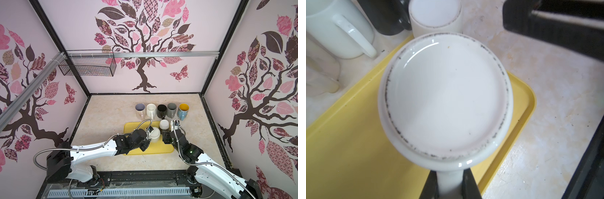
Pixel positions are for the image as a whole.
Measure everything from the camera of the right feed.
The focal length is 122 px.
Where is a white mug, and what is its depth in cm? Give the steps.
Pixel: (445, 95)
Opposite edges: (410, 160), (480, 42)
Apparent span = √((480 - 410)² + (160 - 42)²) = 137 px
Actual span ≈ 7.7 cm
Depth = focal length × actual span / apparent span = 122 × 7.7 / 137 = 6.9 cm
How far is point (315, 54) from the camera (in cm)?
19.6
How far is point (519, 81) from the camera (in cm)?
22.4
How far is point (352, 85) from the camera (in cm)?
23.6
